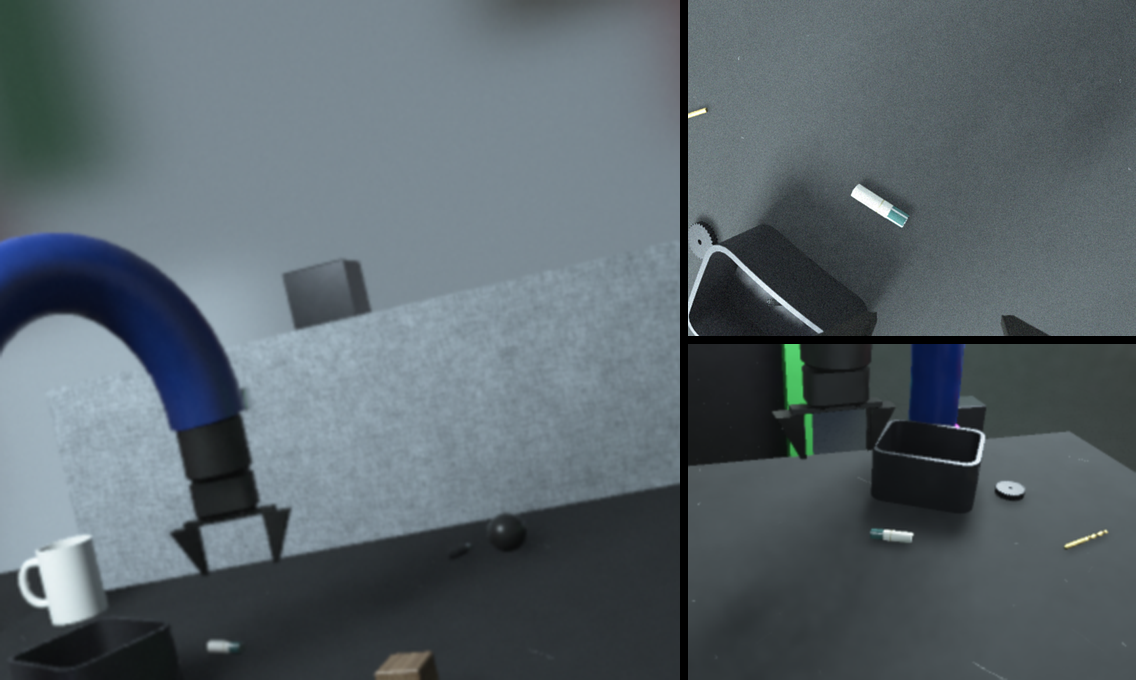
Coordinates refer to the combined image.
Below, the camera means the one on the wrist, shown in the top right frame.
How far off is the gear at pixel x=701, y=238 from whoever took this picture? around 24.4 cm
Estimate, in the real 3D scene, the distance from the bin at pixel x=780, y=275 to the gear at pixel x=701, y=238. around 11.9 cm
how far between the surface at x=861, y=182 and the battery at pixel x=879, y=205 around 2.5 cm
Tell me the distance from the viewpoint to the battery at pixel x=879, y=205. around 21.9 cm
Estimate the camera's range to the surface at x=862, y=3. around 21.9 cm
